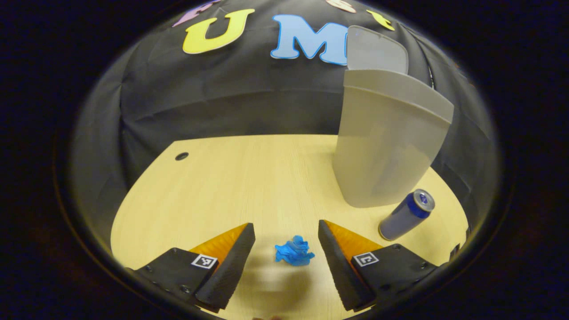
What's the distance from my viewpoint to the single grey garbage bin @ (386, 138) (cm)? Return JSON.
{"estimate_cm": 15.5}

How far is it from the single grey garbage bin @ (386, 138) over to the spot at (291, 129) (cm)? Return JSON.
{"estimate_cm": 52.8}

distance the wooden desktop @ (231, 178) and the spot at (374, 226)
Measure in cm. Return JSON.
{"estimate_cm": 35.1}

